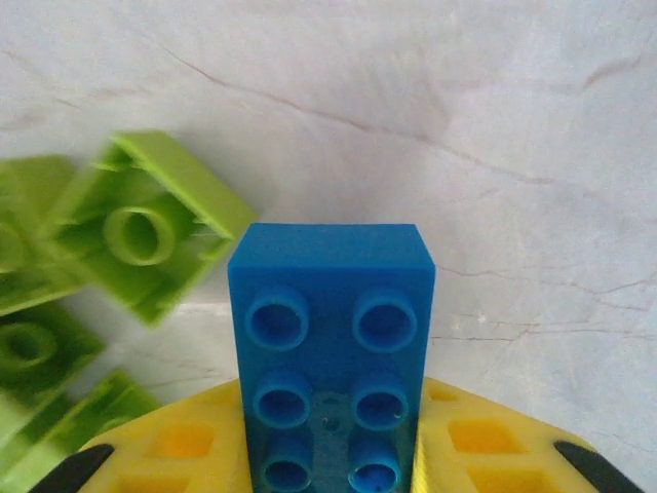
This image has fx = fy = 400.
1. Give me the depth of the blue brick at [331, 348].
6.6 centimetres
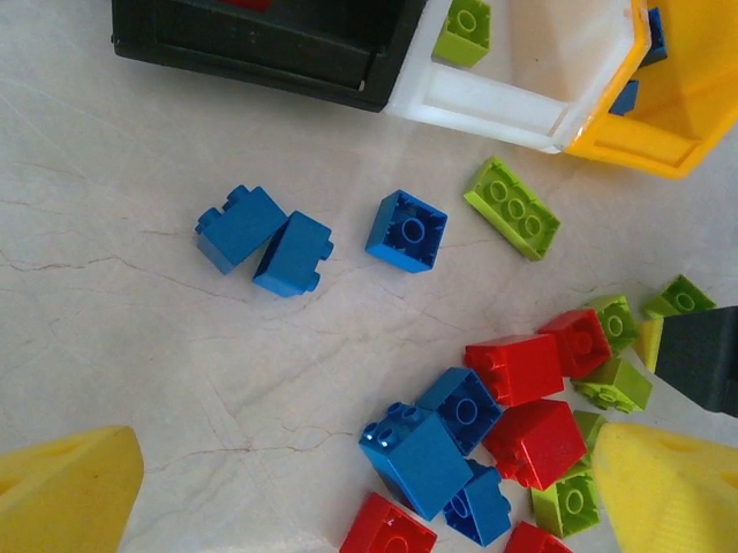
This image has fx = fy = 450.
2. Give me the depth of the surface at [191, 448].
19.5 centimetres
